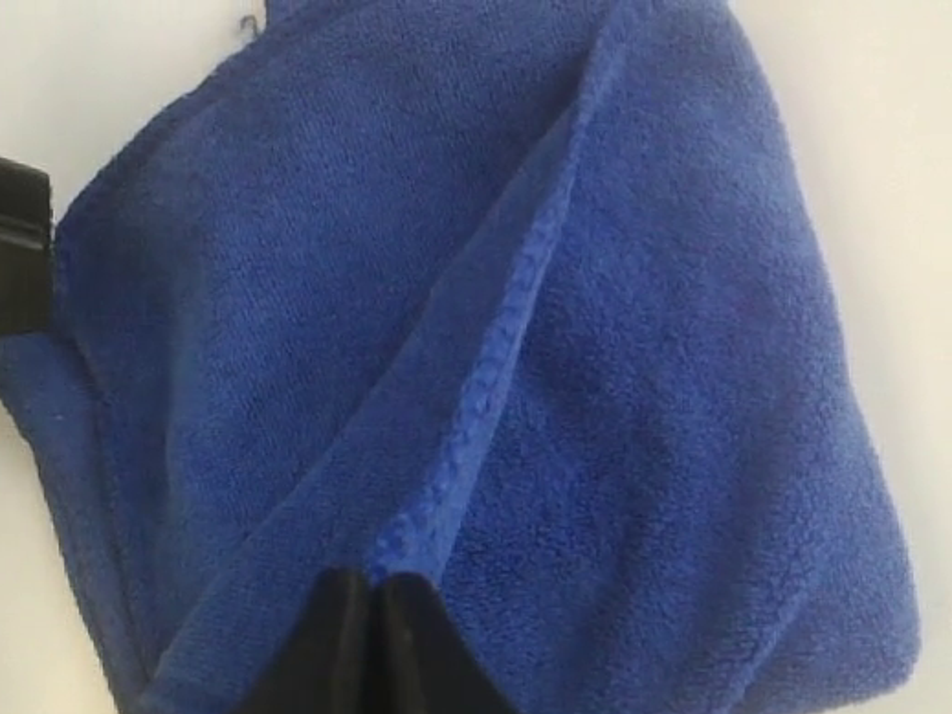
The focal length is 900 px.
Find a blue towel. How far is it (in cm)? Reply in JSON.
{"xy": [452, 298], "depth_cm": 17.5}
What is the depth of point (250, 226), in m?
0.187
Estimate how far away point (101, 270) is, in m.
0.212
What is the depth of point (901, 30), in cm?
19.4
